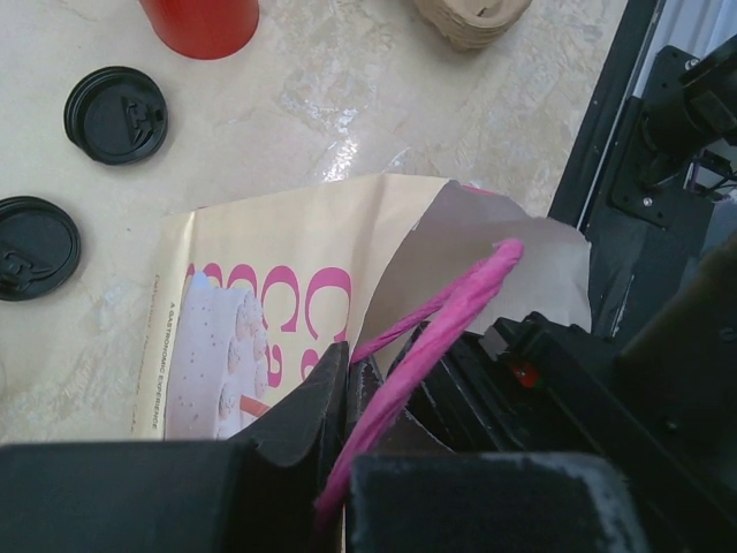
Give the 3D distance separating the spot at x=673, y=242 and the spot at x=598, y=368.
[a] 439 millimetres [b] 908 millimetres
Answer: [a] 439 millimetres
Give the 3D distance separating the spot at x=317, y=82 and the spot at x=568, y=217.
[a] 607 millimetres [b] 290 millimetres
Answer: [b] 290 millimetres
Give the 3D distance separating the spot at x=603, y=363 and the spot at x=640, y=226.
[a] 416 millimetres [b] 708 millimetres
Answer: [a] 416 millimetres
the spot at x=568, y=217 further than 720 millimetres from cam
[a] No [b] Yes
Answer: [a] No
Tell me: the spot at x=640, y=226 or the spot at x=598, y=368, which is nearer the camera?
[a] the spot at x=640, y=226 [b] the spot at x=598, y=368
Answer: [b] the spot at x=598, y=368
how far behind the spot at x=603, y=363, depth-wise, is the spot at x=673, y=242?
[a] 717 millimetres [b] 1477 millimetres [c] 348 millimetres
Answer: [c] 348 millimetres
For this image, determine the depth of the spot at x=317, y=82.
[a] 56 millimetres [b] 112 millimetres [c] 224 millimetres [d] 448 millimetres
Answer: [d] 448 millimetres
